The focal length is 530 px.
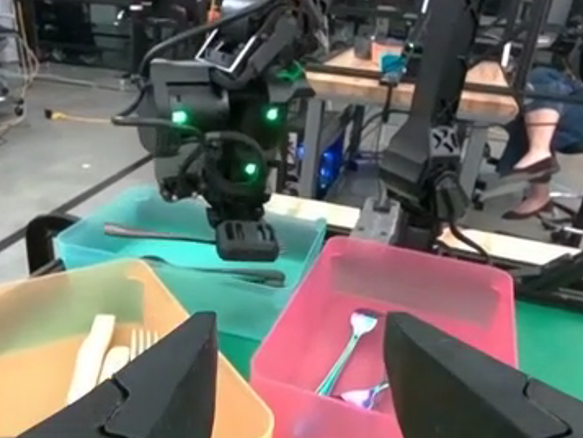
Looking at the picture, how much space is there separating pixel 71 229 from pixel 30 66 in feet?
16.026

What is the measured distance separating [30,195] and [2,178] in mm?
322

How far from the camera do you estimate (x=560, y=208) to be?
2713 millimetres

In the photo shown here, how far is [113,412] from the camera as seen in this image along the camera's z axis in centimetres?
6.2

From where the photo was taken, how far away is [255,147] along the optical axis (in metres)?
0.469

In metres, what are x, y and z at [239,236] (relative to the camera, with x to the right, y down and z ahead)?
(-0.049, 0.016, 0.479)

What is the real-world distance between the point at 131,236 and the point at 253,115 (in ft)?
0.793

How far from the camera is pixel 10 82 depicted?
446.2 centimetres

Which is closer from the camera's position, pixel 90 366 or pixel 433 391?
pixel 433 391

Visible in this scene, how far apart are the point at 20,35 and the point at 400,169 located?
4845mm

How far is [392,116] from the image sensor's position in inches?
84.88

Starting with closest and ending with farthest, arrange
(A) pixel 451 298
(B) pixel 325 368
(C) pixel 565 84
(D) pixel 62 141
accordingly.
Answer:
(B) pixel 325 368 → (A) pixel 451 298 → (C) pixel 565 84 → (D) pixel 62 141

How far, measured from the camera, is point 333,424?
1.169 feet

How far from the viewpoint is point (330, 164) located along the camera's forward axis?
2.705m

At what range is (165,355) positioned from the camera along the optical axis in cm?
8.1

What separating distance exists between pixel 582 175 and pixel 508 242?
2.613m

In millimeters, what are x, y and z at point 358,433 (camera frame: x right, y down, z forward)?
(44, 144, 351)

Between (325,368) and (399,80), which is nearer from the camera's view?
(325,368)

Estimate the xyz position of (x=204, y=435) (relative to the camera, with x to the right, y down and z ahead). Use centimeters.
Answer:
(-1.5, 3.7, 8.8)

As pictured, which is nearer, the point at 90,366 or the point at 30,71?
the point at 90,366

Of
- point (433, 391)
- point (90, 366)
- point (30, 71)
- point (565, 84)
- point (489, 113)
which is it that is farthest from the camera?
point (30, 71)

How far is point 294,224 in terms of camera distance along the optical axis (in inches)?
25.94

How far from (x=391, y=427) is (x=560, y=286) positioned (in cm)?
37.5
